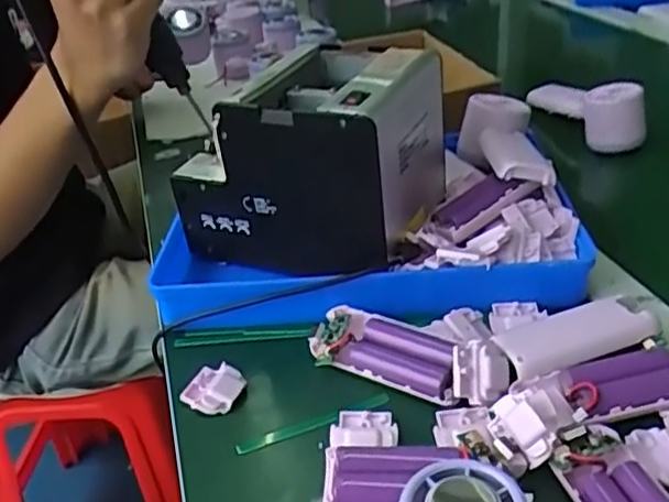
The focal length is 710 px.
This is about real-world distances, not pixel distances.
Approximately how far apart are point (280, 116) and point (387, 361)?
0.17m

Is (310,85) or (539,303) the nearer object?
(539,303)

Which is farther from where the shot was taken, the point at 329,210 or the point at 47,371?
the point at 47,371

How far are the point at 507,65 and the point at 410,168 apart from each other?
1.00 metres

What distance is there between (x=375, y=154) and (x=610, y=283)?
0.653ft

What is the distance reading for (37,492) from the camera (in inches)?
53.94

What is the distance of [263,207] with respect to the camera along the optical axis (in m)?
0.51

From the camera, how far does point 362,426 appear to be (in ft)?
1.36

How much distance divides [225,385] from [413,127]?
217 mm

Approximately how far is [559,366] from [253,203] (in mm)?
235

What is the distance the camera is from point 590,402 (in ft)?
1.29

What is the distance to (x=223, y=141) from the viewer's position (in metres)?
0.49

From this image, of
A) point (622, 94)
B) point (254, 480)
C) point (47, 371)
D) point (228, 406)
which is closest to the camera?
point (254, 480)

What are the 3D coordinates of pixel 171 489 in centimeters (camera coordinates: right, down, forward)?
(-24.7, 36.0, 107.1)

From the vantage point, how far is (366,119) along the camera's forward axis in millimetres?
436

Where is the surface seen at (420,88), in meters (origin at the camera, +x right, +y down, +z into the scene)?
(0.060, -0.113, 0.492)

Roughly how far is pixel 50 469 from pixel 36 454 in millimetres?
47

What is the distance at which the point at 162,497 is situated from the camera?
1072mm

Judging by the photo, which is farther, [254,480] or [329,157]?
[329,157]

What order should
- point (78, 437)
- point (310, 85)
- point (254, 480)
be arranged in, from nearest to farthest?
point (254, 480) < point (310, 85) < point (78, 437)

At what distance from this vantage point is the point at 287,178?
490 mm

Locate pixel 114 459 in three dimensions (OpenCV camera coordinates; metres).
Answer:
(-0.424, 0.403, 1.368)

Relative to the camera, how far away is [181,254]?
58.8cm
